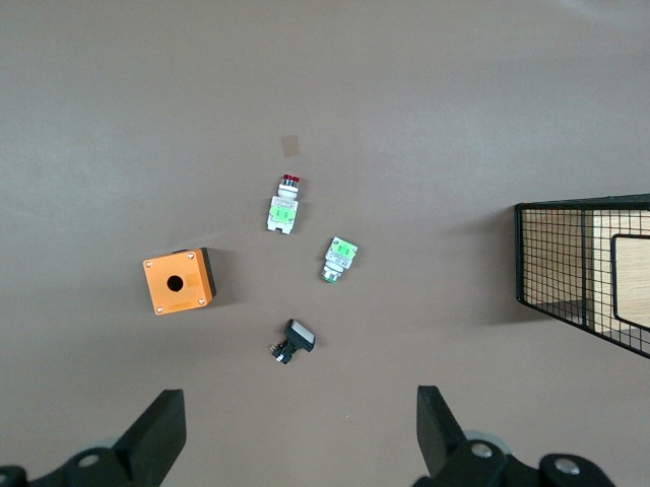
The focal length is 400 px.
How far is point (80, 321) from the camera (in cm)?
58.9
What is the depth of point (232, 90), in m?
0.57
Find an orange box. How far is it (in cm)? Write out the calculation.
Pixel: (179, 276)
Opposite edges: (150, 288), (211, 274)
Size in the image = sqrt((211 - 150)^2 + (288 - 274)^2) = 63 px
Physical size: about 8.2 cm
Distance = focal length * physical size / size in the image = 400 * 8.2 / 63 = 52.1 cm
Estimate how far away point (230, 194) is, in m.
0.58
